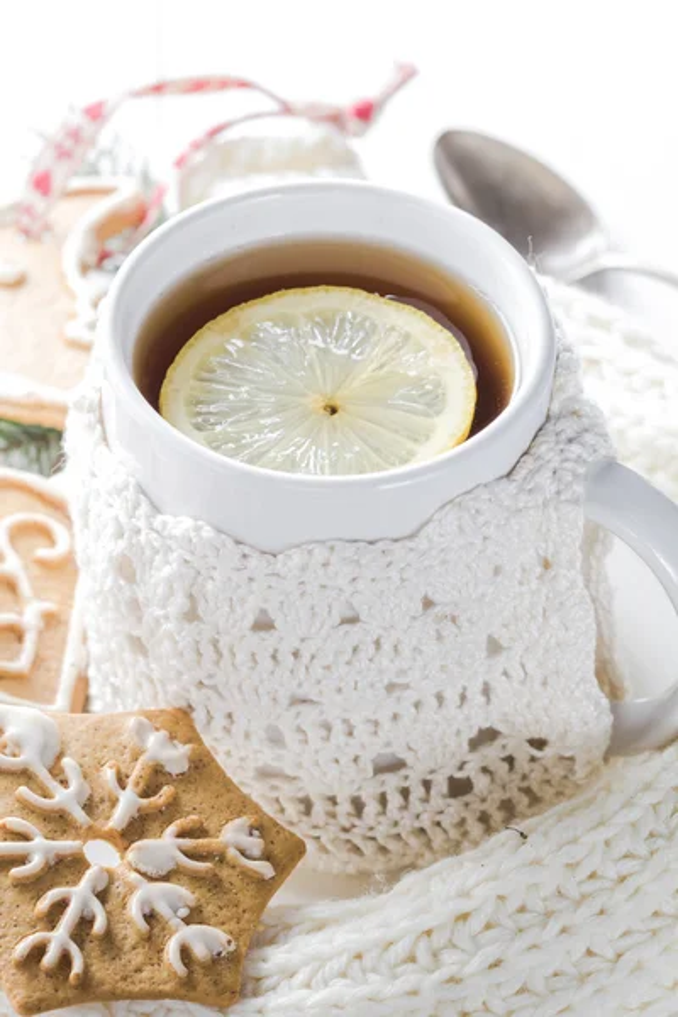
**Question:** Please determine how far apart the lemon slice at pixel x=322, y=385 and the hot tea at pixel x=311, y=285 are.
**Answer:** 3 centimeters.

**Question:** The hot tea at pixel x=311, y=285: how long?
**Answer:** 7 centimeters.

